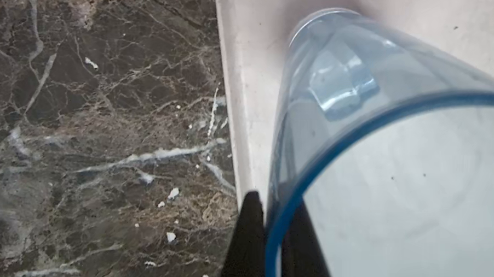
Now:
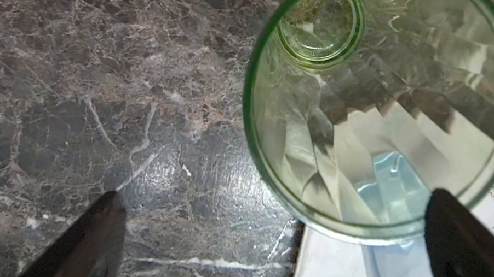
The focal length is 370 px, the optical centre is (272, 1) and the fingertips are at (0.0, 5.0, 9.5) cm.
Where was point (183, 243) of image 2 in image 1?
[115, 142]
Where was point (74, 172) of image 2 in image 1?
out of view
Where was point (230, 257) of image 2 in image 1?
[168, 144]
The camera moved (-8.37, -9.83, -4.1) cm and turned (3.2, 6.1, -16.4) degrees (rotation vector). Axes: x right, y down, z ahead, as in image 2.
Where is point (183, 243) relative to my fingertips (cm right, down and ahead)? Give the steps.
Same point in image 1: (115, 142)
Lens distortion: small
With the camera's turn undone = (115, 142) rotated by (-3.2, -6.1, 16.4) degrees = (23, 115)
Disparity in x = 23 - 183 = -160 px
Pixels from centre = 23 - 272 = -249 px
Depth = (focal length * move right - pixels from centre * move ahead) / disparity = (370 * (-8.37) - (-249) * (-4.1)) / (-160) = (-3096.9 - 1020.9) / (-160) = -4117.8 / (-160) = 25.7 cm
Right of the camera ~ -6.3 cm
Down from the camera ~ 15.8 cm
From the fingertips = (right, down, depth) - fingertips = (-6.3, 15.8, 25.7) - (0.0, 5.0, 9.5) = (-6.3, 10.8, 16.2) cm
Between the fingers? no
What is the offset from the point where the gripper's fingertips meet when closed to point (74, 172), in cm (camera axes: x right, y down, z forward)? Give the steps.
Same point in image 1: out of view, so can't triangulate
Depth by eye ~ 25.4 cm
Right of the camera ~ -13.6 cm
Down from the camera ~ 11.1 cm
From the fingertips = (right, down, depth) - fingertips = (-13.6, 11.1, 25.4) - (0.0, 5.0, 9.5) = (-13.6, 6.1, 15.9) cm
Between the fingers? no
